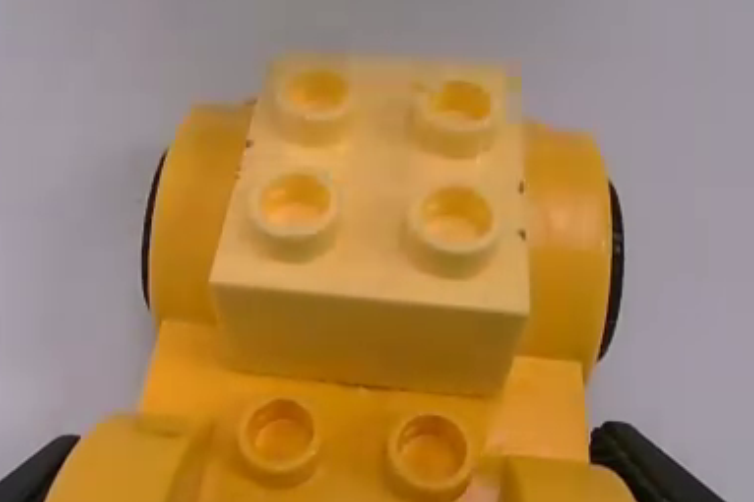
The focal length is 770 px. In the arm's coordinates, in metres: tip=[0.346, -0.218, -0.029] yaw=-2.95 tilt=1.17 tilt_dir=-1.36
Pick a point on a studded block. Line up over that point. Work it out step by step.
Studded block: at (369, 333)
Going straight down, the gripper lands at: (337, 473)
Gap right in the picture ≈ 0.004 m
Gap up in the picture ≈ 0.006 m
Picture right, in the arm's axes = (cos(yaw), sin(yaw)) = (cos(-2.95), sin(-2.95)) = (-0.982, -0.190)
Picture up, in the arm's axes = (-sin(yaw), cos(yaw)) = (0.190, -0.982)
Move = gap right × picture right + gap up × picture up = 0.004 × (-0.982, -0.190) + 0.006 × (0.190, -0.982) = (-0.003, -0.007) m
New position = tip + move = (0.346, -0.218) + (-0.003, -0.007) = (0.343, -0.225) m
Length of the move = √((-0.003)² + (-0.007)²) = 0.008 m
Lined up before the move (within 0.02 m)? 0.008 < 0.02, so yes
